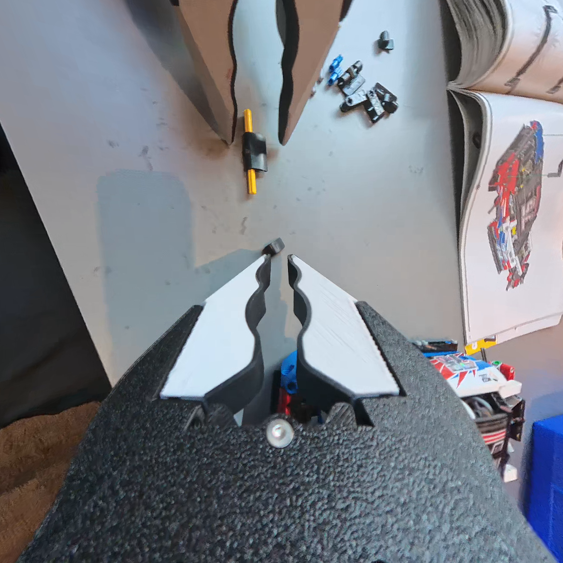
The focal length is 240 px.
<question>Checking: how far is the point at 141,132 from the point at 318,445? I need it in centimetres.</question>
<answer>17.9 centimetres</answer>
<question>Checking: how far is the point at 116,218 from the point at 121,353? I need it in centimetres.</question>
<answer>8.0 centimetres</answer>
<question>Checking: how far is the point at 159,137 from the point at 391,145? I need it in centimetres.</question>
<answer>18.5 centimetres</answer>
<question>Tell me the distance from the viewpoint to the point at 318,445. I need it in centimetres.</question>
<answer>4.9 centimetres</answer>
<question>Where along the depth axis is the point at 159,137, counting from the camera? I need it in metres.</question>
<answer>0.144 metres</answer>
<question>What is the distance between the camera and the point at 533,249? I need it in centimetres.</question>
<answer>28.1 centimetres</answer>
